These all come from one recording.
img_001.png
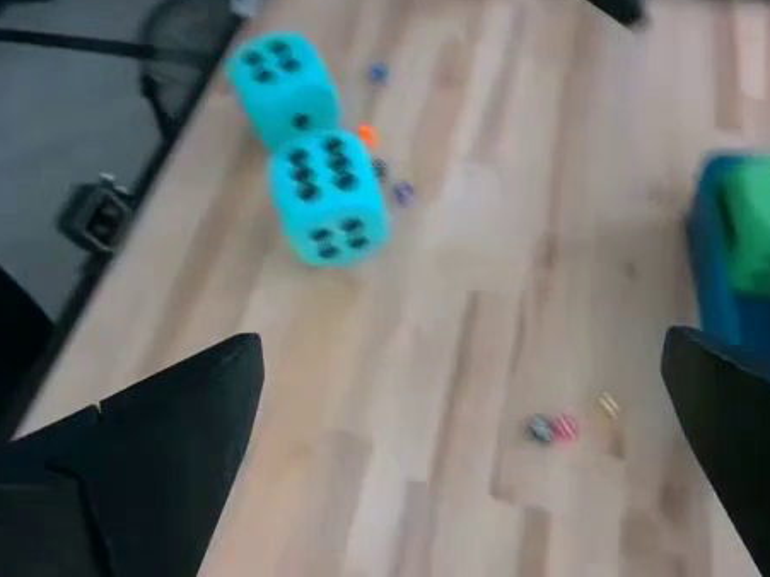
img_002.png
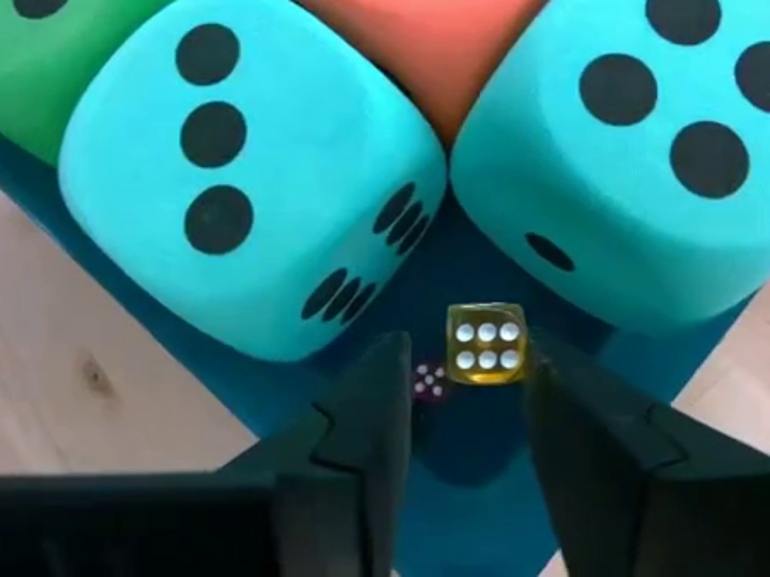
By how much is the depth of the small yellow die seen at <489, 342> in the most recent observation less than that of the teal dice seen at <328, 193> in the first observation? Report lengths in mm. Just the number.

313

